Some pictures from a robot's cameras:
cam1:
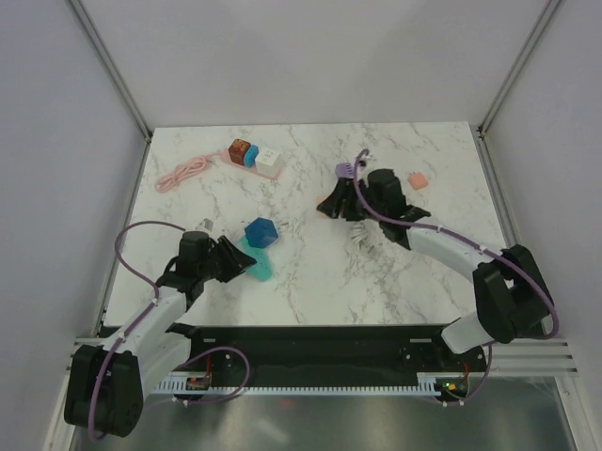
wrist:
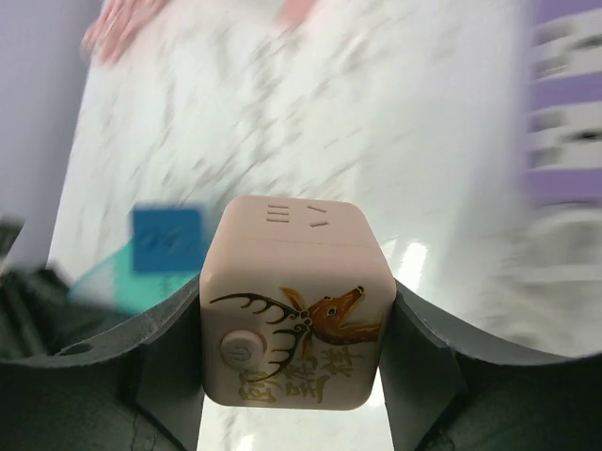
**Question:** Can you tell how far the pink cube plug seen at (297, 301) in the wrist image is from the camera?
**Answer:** 10.2 cm

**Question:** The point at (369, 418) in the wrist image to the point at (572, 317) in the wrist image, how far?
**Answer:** 15.1 cm

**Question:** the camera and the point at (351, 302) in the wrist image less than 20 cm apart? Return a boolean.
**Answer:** true

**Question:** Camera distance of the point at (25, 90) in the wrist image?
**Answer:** 58.0 cm

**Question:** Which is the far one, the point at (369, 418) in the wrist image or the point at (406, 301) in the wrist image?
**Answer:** the point at (369, 418) in the wrist image

